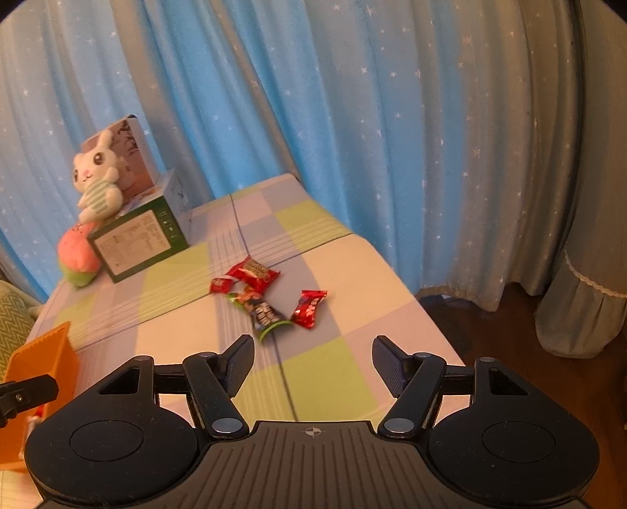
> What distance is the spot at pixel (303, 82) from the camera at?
Roughly 67.5 centimetres from the viewpoint.
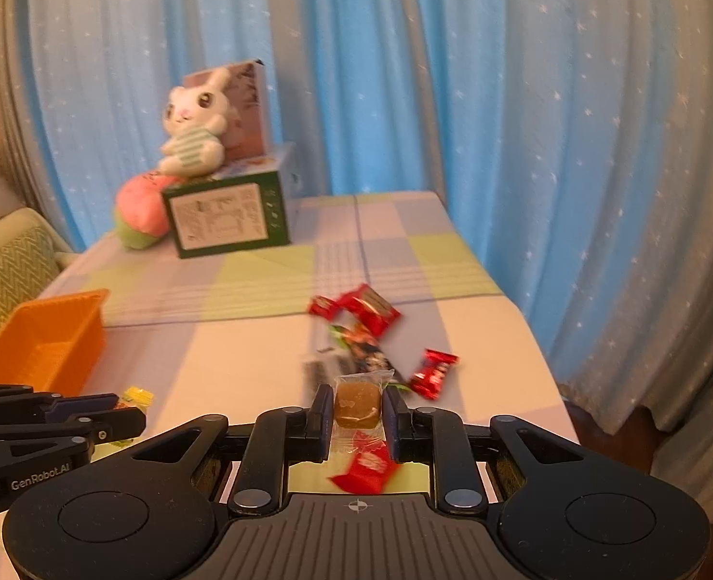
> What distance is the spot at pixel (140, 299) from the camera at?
Roughly 48.6 centimetres from the viewpoint.
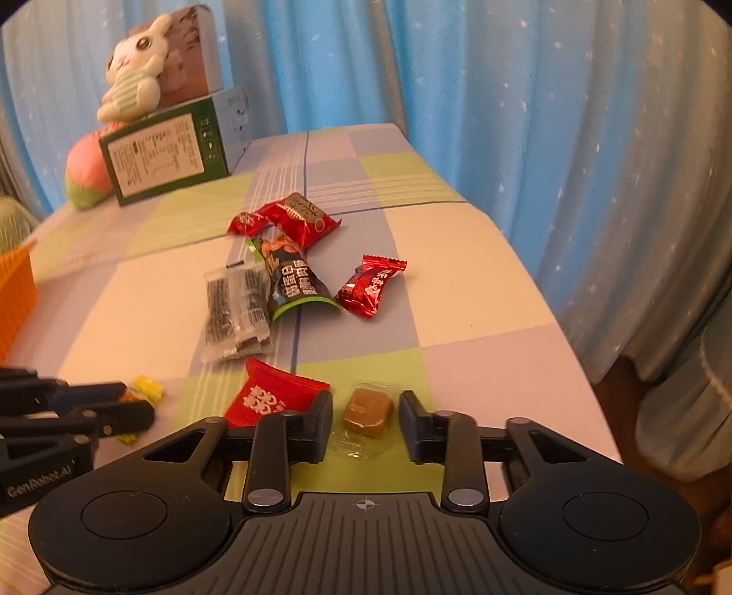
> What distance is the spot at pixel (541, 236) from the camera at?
Roughly 81.4 centimetres from the viewpoint.
